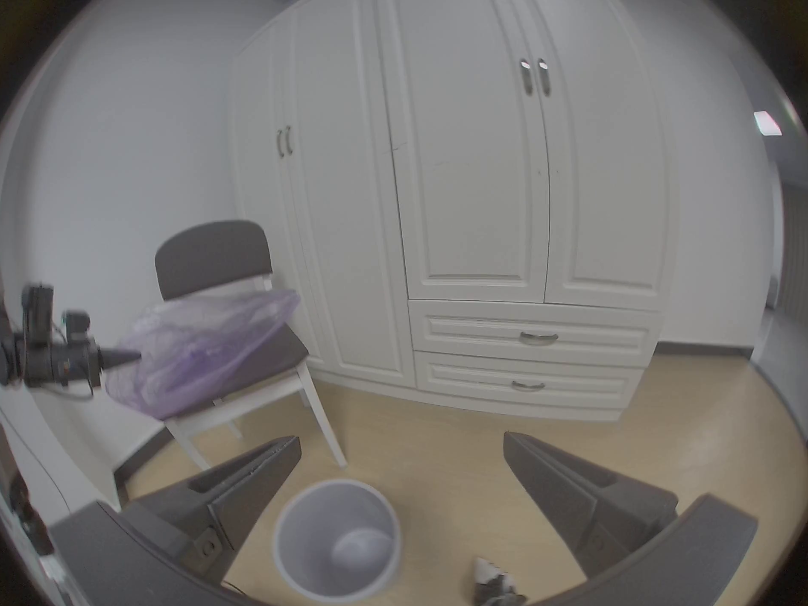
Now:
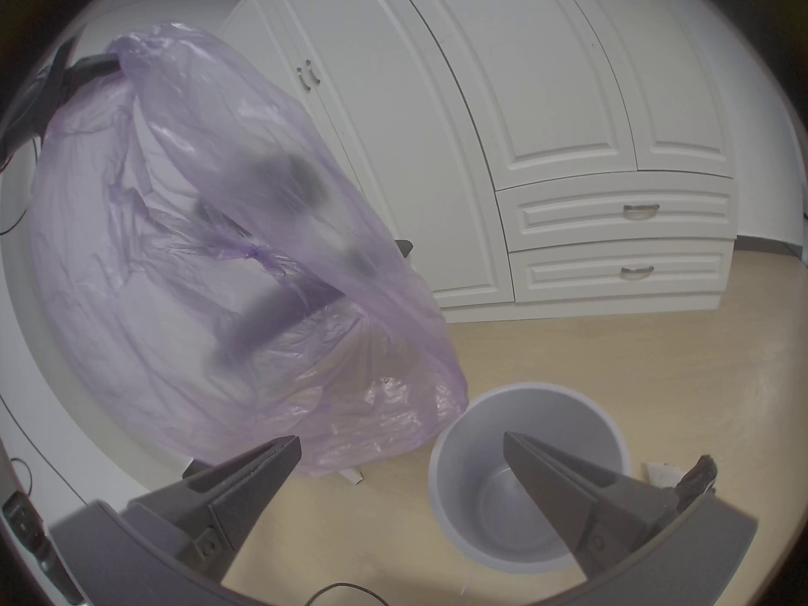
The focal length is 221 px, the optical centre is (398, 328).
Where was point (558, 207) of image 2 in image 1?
[459, 323]
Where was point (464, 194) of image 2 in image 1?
[383, 295]
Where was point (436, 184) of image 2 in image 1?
[362, 281]
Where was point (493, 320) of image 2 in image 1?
[400, 397]
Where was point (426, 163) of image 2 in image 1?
[357, 261]
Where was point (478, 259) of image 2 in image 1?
[388, 349]
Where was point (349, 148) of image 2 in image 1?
[301, 226]
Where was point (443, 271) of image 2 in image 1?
[360, 350]
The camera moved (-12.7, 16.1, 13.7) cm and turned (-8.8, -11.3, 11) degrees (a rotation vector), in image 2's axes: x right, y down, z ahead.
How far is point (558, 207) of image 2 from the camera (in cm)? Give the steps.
In image 1: (459, 323)
Lens distortion: too large to triangulate
Estimated depth ≈ 45.9 cm
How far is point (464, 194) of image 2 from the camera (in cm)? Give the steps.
In image 1: (383, 295)
Lens distortion: too large to triangulate
Estimated depth ≈ 55.4 cm
